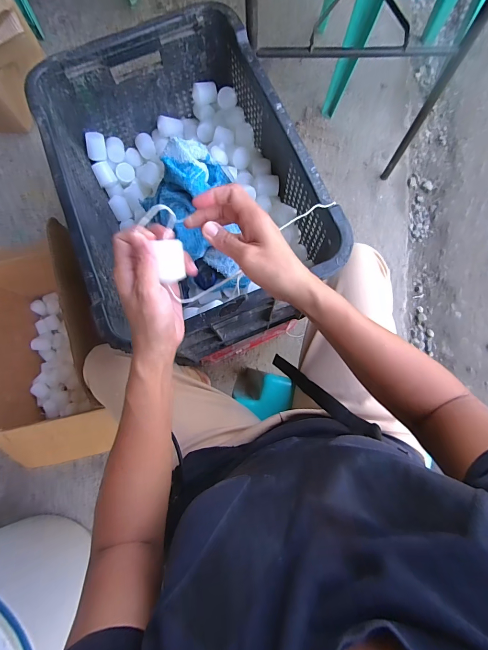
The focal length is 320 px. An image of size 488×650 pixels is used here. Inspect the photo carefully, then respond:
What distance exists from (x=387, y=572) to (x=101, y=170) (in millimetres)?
770

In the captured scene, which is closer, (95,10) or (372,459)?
(372,459)

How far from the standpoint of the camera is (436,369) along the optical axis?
1.089ft

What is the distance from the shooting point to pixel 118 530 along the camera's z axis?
1.034 feet

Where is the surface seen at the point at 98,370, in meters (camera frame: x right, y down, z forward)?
(-0.264, 0.082, 0.581)

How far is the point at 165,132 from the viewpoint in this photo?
2.254 feet

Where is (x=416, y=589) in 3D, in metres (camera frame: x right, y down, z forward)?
(0.090, 0.139, 0.168)

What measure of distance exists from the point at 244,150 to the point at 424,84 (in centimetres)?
108.0

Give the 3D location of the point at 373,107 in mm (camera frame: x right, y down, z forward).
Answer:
(482, -812, 1192)

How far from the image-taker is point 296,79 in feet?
3.966

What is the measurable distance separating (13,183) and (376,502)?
1.484m

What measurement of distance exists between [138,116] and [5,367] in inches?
29.05

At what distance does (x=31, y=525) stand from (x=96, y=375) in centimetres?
69.6

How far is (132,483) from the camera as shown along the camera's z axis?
12.89 inches

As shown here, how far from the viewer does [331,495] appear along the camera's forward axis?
0.802ft

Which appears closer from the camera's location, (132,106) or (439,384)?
(439,384)

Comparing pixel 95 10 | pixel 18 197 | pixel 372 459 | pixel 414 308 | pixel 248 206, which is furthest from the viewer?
pixel 95 10

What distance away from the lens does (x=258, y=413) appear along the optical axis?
1.901ft

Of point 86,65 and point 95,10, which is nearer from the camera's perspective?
point 86,65

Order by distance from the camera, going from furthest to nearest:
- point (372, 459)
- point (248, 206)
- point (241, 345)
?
point (241, 345), point (248, 206), point (372, 459)

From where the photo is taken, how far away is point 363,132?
1174 mm

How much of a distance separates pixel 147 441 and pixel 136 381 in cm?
6.6

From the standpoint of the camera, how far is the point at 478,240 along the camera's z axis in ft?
3.474
